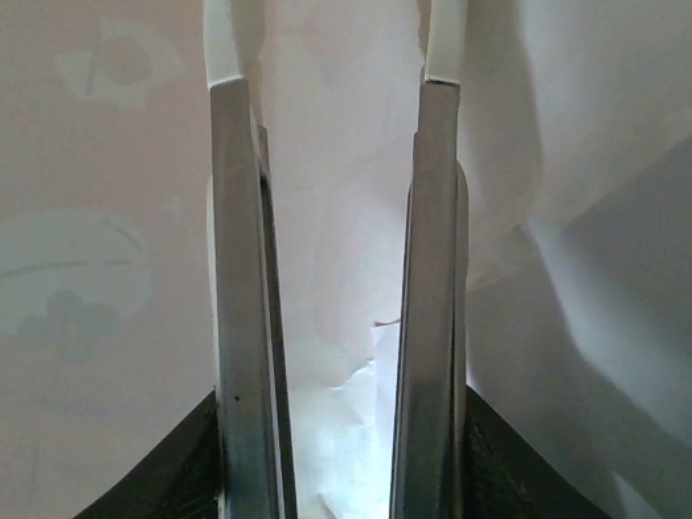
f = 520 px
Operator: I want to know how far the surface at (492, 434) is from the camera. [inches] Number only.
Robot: 2.9
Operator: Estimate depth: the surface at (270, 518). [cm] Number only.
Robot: 7.5
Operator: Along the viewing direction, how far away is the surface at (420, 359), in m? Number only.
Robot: 0.079
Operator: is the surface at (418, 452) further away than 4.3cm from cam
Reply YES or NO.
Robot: YES
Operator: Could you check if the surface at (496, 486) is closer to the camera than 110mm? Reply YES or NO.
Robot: YES
